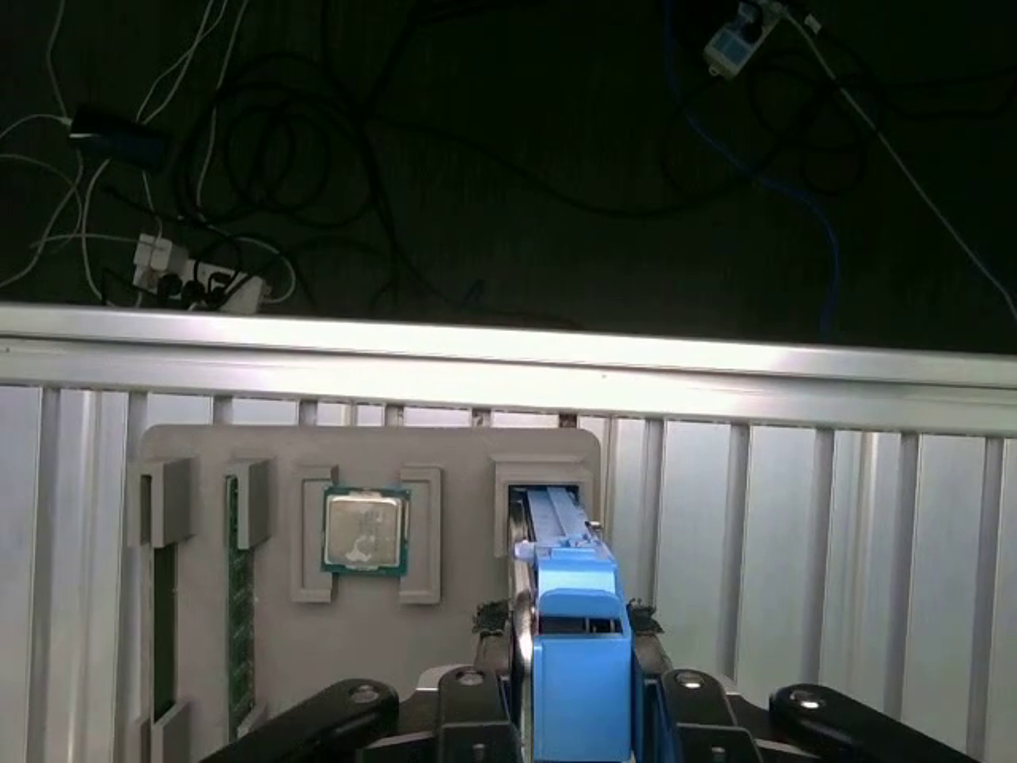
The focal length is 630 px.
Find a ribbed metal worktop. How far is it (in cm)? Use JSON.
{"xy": [796, 525], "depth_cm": 28.6}
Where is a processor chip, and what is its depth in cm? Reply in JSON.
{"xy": [363, 531], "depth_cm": 26.5}
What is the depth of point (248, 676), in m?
0.27
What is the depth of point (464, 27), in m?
1.09
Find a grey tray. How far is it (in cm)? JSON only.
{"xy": [460, 453], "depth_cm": 27.8}
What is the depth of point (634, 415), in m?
0.28
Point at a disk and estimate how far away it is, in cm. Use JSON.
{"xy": [582, 677], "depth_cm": 12.9}
